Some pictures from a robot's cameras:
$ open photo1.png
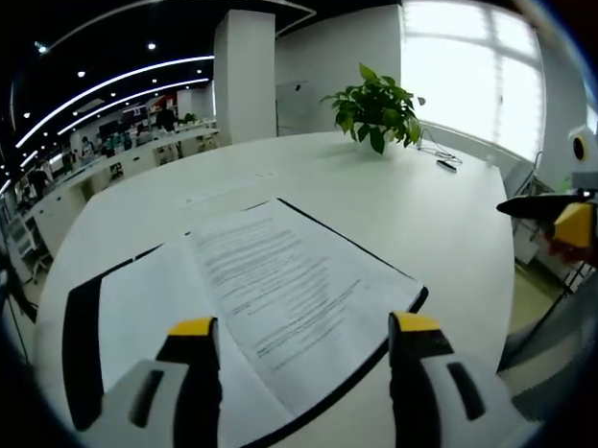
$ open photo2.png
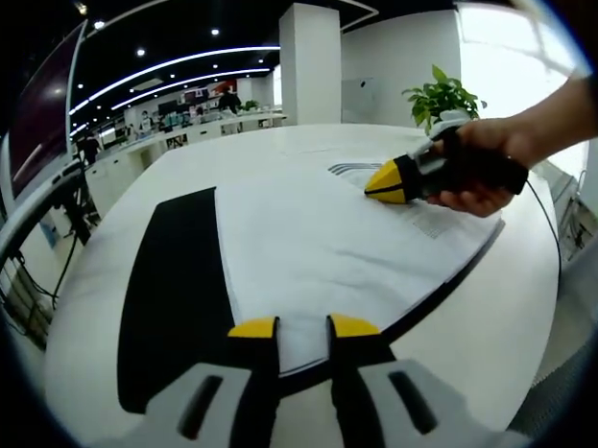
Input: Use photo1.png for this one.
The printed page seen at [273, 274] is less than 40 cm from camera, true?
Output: Yes.
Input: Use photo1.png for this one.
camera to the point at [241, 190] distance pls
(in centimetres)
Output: It's about 45.4 cm away.
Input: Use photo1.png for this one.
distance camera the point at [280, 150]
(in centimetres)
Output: 80.2 cm.
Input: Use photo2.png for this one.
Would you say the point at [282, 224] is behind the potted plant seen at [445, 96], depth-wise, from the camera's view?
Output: No.
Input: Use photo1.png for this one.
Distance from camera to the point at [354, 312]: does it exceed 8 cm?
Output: Yes.
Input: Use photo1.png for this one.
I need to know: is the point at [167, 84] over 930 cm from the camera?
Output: No.
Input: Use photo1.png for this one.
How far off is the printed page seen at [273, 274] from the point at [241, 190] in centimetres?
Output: My estimate is 28.6 cm.
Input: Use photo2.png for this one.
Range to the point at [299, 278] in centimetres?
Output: The point at [299, 278] sits about 15.2 cm away.
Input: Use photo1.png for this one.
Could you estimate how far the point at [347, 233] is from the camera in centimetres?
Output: The depth is 30.6 cm.
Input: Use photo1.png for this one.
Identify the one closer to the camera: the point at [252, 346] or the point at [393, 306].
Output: The closer one is the point at [252, 346].
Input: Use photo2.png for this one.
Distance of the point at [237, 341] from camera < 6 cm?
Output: No.
